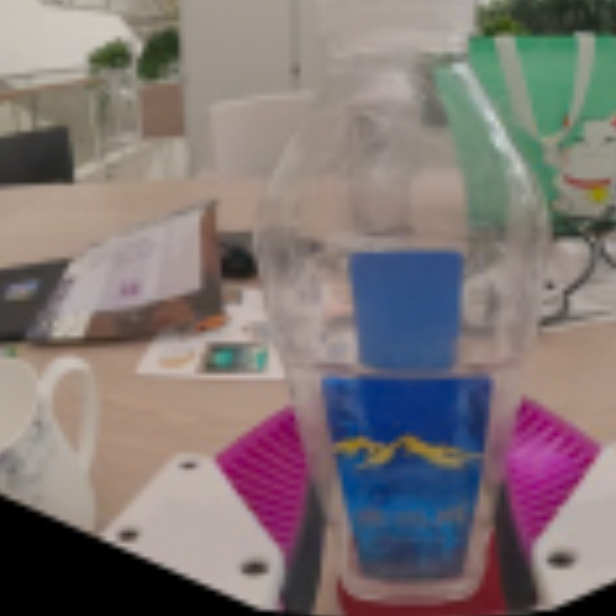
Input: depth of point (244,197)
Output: 0.802 m
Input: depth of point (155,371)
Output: 0.360 m
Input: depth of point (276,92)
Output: 2.607 m
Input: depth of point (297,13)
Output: 2.362 m
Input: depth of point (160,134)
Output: 2.958 m
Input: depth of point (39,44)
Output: 3.319 m
